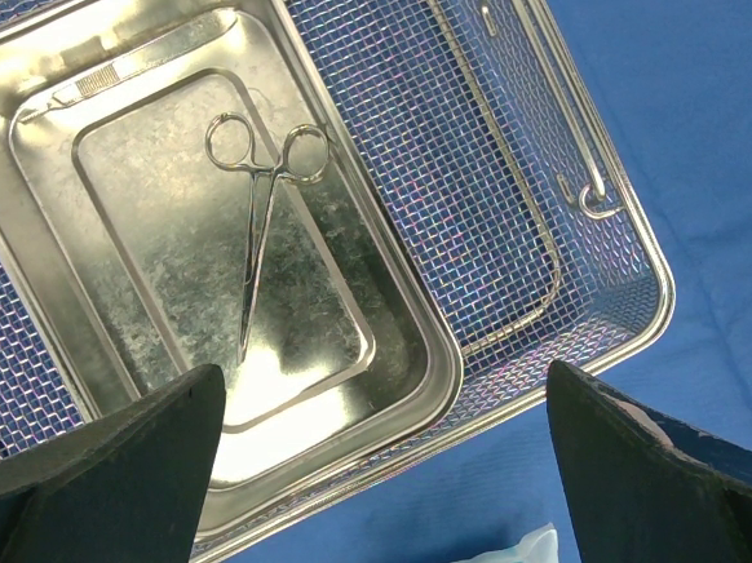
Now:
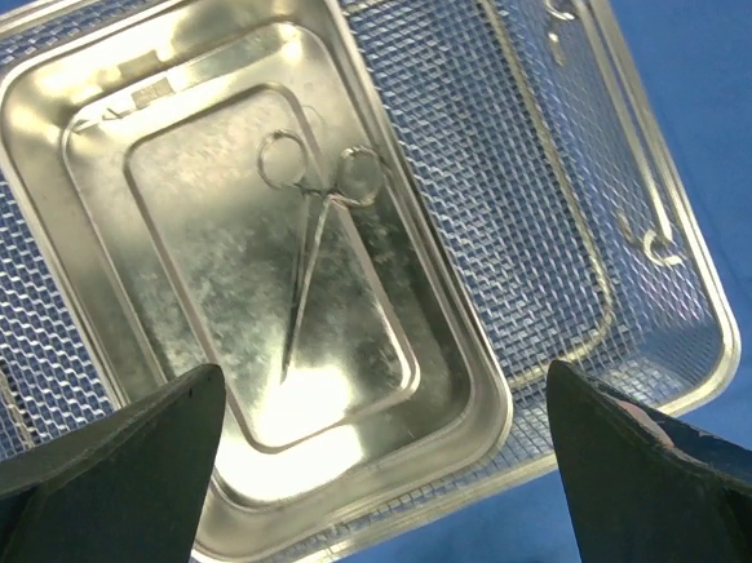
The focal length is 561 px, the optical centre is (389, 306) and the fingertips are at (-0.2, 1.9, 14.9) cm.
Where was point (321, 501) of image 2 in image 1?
[282, 476]
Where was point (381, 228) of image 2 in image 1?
[331, 204]
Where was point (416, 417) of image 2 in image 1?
[375, 388]
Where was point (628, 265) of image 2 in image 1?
[572, 229]
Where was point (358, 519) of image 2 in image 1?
[317, 486]
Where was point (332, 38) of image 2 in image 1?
[273, 21]
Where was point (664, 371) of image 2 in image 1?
[610, 325]
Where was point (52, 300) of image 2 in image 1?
[4, 290]
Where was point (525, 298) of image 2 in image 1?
[474, 265]
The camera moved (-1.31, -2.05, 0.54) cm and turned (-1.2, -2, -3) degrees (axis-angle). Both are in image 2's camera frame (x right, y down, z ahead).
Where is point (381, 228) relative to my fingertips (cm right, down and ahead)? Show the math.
Match in image 1: (331, 204)
Lens distortion: small
Without the rotation = (331, 204) rotated by (1.2, 2, 3) degrees = (356, 190)
Parallax in y = 190 - 228 = -38 px
Pixels from centre = 190 - 306 = -116 px
Depth = (focal length * move down - pixels from centre * move ahead) / parallax = (561 * (-2.05) - (-116) * 0.54) / (-38) = (-1150.05 - (-62.64)) / (-38) = -1087.41 / (-38) = 28.6 cm
Right of the camera = (x - centre x) * depth / focal length = (381 - 389) * 28.6 / 561 = -0.4 cm
Down from the camera = (y - centre y) * depth / focal length = (228 - 306) * 28.6 / 561 = -4.0 cm
From the fingertips = (right, down, depth) - fingertips = (-0.4, -4.0, 28.6) - (-0.2, 1.9, 14.9) = (-0.2, -5.9, 13.7) cm
Between the fingers? no
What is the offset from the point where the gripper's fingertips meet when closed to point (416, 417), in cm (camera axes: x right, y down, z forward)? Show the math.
Match in image 1: (375, 388)
Lens distortion: small
Without the rotation = (375, 388) rotated by (1.2, 2, 3) degrees = (391, 376)
Parallax in y = 376 - 417 = -41 px
Pixels from centre = 376 - 306 = 70 px
Depth = (focal length * move down - pixels from centre * move ahead) / parallax = (561 * (-2.05) - 70 * 0.54) / (-41) = (-1150.05 - 37.8) / (-41) = -1187.85 / (-41) = 29.0 cm
Right of the camera = (x - centre x) * depth / focal length = (416 - 389) * 29.0 / 561 = 1.4 cm
Down from the camera = (y - centre y) * depth / focal length = (417 - 306) * 29.0 / 561 = 5.7 cm
From the fingertips = (right, down, depth) - fingertips = (1.4, 5.7, 29.0) - (-0.2, 1.9, 14.9) = (1.6, 3.8, 14.1) cm
Between the fingers? no
